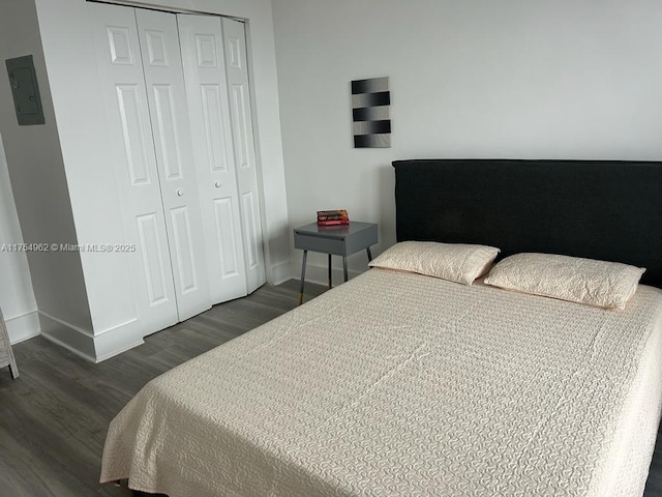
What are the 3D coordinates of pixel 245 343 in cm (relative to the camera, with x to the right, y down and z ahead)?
(-35, 39, 210)

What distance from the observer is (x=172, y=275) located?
3.40 metres

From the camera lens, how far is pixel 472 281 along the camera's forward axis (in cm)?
261

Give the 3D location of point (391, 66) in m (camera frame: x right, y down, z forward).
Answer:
(0.38, -1.15, 3.23)

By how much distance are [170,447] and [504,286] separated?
1.68 meters

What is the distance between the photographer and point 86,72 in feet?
9.04

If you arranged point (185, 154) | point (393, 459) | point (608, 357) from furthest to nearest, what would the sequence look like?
point (185, 154)
point (608, 357)
point (393, 459)

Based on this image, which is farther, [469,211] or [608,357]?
[469,211]

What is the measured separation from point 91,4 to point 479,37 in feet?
7.10

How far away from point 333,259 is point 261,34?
68.7 inches

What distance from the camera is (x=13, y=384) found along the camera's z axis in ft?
9.21

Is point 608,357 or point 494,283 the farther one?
point 494,283

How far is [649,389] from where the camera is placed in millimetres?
1778

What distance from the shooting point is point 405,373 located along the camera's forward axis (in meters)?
1.80

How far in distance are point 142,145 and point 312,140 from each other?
1232mm

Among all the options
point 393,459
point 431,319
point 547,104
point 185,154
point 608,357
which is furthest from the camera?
point 185,154

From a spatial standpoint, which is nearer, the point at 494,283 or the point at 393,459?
the point at 393,459

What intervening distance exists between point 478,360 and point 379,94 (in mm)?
2046

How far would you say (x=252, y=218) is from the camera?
154 inches

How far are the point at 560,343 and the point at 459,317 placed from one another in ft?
1.41

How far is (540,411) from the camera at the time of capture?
5.02ft

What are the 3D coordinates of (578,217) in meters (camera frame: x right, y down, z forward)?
(1.26, -0.16, 2.59)

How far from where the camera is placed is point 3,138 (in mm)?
3131
